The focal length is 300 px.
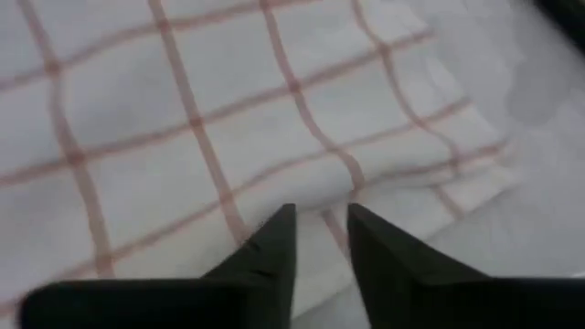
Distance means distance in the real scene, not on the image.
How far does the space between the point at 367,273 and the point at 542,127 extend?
0.701ft

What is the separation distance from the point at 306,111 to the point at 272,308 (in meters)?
0.152

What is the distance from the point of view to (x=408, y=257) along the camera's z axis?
6.8cm

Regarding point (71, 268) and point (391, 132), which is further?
point (391, 132)

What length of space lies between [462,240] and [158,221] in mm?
166

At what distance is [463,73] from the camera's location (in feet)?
0.752

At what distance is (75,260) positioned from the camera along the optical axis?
0.471ft

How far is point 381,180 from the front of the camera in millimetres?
181

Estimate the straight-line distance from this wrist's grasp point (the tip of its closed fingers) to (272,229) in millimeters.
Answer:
31

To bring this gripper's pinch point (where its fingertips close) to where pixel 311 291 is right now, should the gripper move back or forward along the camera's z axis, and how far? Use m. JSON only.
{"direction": "forward", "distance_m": 0.037}

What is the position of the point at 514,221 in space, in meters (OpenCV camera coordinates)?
(0.132, 0.033, 0.175)

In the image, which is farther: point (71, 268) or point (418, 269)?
point (71, 268)

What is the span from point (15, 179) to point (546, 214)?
0.973 feet

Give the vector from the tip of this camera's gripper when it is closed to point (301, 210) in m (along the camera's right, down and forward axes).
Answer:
(-0.006, 0.006, 0.055)

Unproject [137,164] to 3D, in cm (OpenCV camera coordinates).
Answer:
(-8.5, -0.1, 16.2)

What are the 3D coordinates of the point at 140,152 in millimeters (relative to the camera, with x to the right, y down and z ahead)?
(-83, -8, 162)

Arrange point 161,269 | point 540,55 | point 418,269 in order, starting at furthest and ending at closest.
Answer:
point 540,55 → point 161,269 → point 418,269

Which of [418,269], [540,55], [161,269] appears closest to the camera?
[418,269]

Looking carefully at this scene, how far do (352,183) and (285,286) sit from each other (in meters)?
0.105

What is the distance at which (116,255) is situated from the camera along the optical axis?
0.477ft

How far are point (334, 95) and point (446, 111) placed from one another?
8.3cm

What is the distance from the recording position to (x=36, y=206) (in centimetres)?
15.1

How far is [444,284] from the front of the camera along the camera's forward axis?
0.054m

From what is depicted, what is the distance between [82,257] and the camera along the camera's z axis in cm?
14.4

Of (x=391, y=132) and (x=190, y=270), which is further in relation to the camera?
(x=391, y=132)

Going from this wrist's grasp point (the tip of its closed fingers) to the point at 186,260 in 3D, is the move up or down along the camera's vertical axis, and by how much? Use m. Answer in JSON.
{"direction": "down", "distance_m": 0.027}

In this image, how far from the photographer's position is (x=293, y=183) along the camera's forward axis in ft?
0.557
